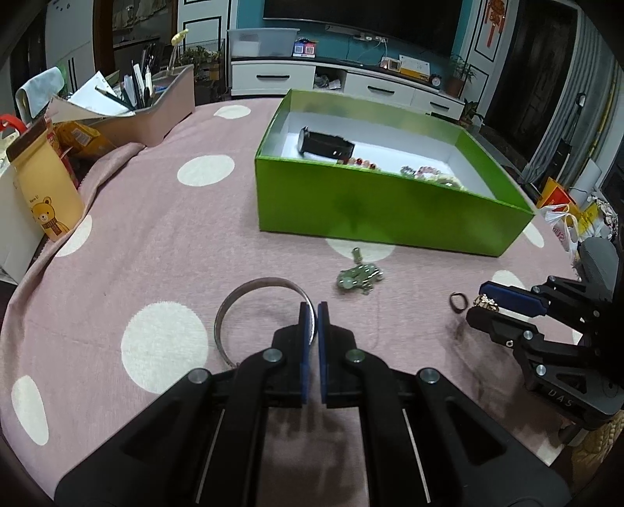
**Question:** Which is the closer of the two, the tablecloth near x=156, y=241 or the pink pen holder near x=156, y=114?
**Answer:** The tablecloth

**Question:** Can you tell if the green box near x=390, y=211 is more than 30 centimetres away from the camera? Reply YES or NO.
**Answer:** NO

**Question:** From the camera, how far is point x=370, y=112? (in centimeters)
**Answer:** 29.8 centimetres

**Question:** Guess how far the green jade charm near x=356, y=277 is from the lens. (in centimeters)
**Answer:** 17.1 centimetres

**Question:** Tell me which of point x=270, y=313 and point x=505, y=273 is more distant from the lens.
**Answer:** Point x=505, y=273

